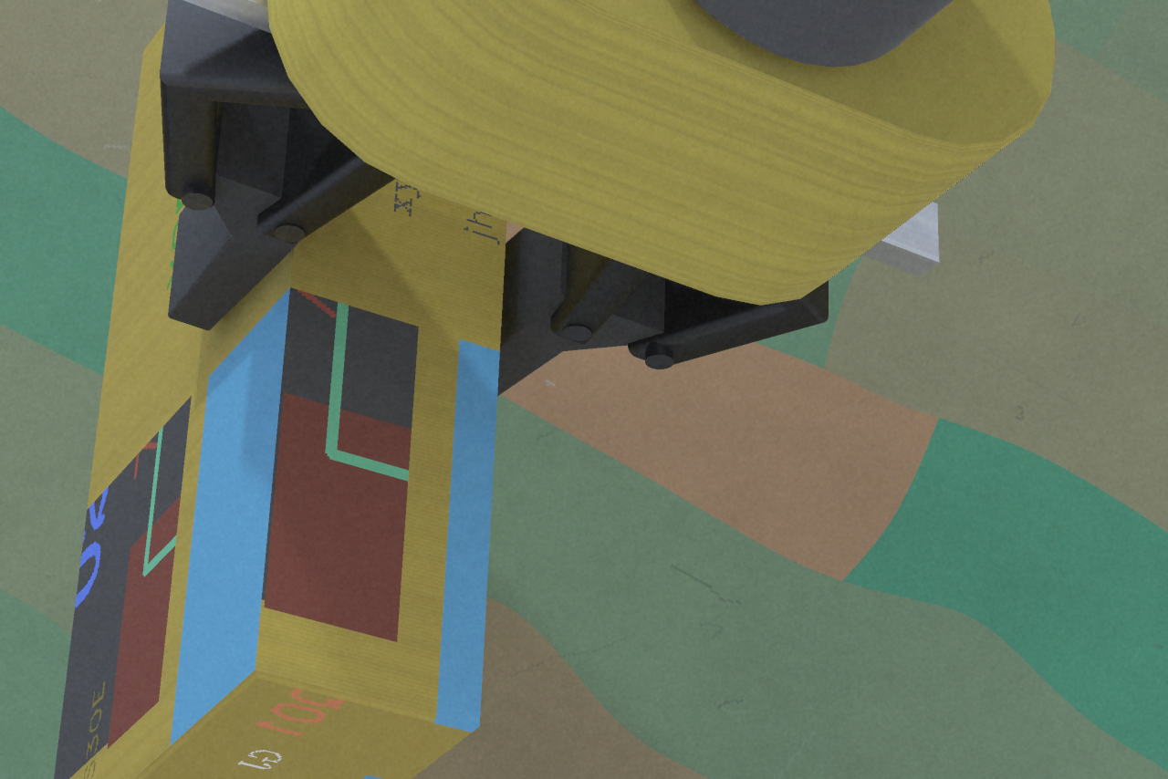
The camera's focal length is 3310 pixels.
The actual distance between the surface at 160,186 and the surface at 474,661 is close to 13.0 centimeters.
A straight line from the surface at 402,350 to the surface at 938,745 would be 19.0 centimeters long.
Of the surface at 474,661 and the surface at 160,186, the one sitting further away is the surface at 160,186.
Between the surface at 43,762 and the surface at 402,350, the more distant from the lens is the surface at 43,762.
